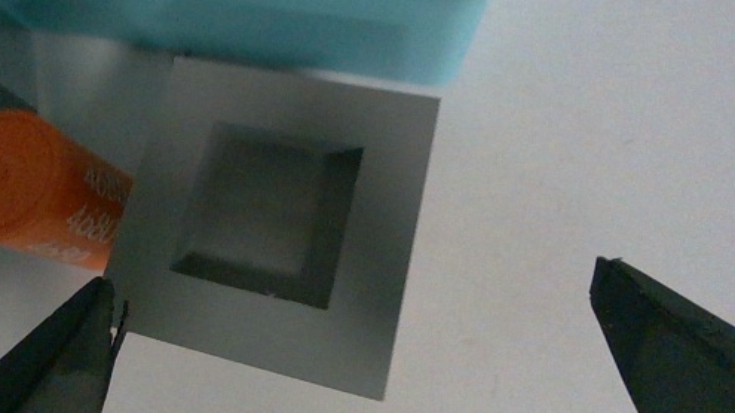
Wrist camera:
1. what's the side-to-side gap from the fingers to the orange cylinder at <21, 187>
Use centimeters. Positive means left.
9.5
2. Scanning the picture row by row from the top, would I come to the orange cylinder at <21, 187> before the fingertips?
Yes.
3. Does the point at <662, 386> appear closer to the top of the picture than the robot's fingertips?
No.
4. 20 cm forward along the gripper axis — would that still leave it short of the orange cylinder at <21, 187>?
No.
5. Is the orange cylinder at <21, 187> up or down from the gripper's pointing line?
down
